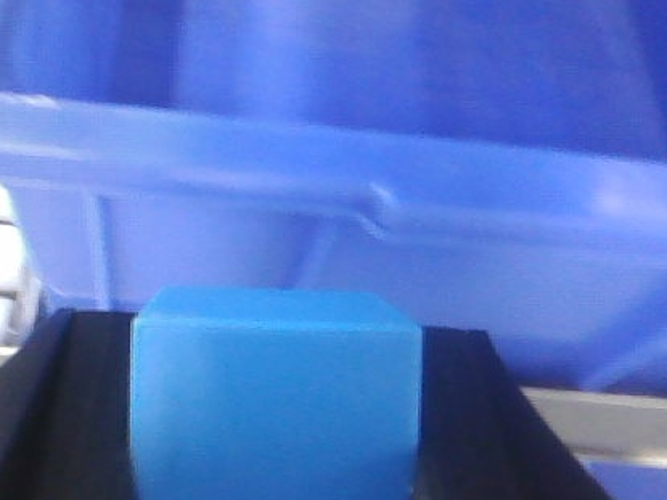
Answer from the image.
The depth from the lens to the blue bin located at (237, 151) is 20.1 centimeters.
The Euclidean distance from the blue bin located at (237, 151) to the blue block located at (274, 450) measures 11.5 centimeters.
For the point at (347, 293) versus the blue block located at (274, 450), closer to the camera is the blue block located at (274, 450).
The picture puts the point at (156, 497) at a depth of 9.7 centimeters.
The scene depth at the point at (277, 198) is 20.8 centimeters.
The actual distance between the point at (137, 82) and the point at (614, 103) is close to 26.9 centimeters.
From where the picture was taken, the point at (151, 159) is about 19.5 centimeters away.
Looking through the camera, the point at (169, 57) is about 42.0 centimeters away.
